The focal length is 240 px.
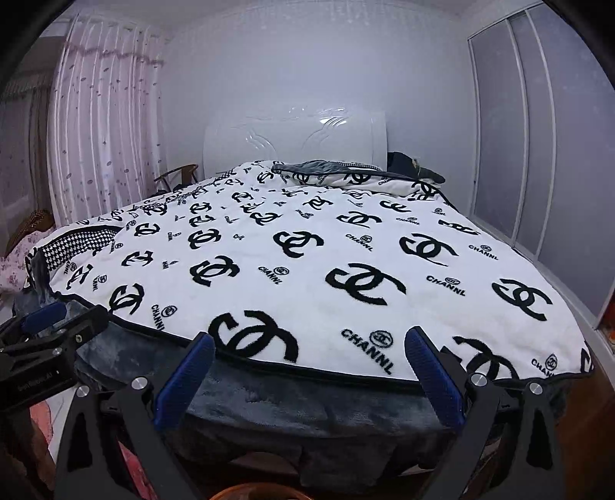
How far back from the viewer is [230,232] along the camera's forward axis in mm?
580

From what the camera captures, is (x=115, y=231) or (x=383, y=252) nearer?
(x=383, y=252)

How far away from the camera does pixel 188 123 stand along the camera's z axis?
77.19 inches

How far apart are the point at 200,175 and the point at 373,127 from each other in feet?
6.051

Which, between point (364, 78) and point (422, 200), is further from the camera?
point (364, 78)

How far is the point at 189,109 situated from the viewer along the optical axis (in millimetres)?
1882

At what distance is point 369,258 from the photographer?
1.333 feet

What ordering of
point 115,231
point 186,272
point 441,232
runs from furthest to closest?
point 115,231
point 441,232
point 186,272

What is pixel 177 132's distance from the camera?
78.75 inches

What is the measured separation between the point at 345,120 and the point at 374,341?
2144 millimetres

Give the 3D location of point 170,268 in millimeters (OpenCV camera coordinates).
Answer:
(-288, 5, 431)

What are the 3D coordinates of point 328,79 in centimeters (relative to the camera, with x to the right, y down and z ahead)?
(18.1, -178.6, 172.7)

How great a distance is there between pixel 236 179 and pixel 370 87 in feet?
5.553

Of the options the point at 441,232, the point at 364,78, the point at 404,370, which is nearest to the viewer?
the point at 404,370

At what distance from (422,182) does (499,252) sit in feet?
1.690

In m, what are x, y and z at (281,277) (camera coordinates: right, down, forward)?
(-0.044, 0.018, 0.379)

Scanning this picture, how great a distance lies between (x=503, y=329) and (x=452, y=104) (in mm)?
2598

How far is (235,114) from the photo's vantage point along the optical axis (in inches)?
75.86

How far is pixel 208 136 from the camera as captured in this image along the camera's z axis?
1.995 meters

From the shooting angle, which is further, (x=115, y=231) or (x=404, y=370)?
(x=115, y=231)

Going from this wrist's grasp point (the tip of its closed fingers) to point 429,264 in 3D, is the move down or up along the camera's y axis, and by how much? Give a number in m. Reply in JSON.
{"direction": "up", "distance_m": 0.040}

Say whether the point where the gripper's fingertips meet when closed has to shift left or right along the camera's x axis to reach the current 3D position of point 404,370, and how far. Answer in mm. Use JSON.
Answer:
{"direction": "right", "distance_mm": 96}

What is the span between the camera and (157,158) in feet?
6.649

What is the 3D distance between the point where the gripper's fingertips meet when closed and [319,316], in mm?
160

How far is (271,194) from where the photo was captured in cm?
89.7

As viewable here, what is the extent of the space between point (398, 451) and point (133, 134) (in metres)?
2.662

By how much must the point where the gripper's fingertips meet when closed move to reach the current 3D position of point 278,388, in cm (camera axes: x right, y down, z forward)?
(-3.2, 8.4, 8.2)
